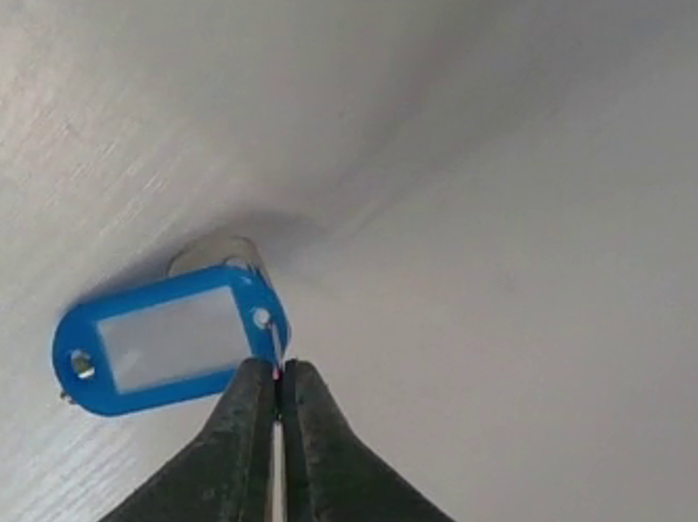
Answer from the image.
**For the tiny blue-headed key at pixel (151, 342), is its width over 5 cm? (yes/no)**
No

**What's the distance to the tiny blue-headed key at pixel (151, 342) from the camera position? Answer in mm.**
167

